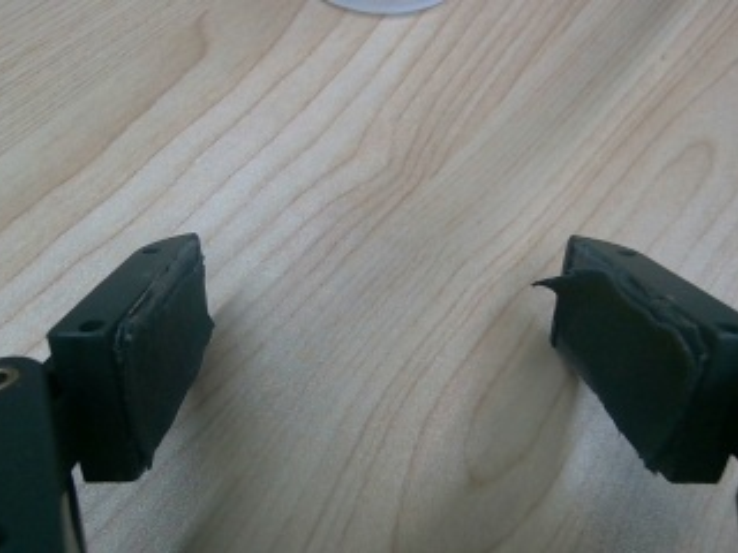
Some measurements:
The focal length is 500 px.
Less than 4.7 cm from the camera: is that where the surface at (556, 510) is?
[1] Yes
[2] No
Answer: [2] No
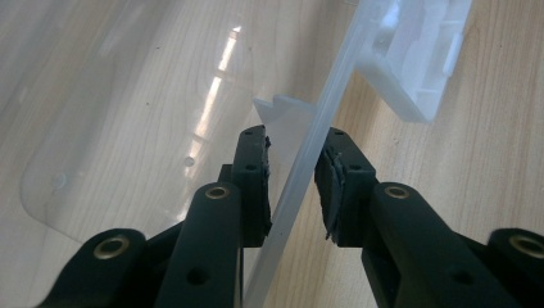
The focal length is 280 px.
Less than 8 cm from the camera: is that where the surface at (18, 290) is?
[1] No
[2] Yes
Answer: [1] No
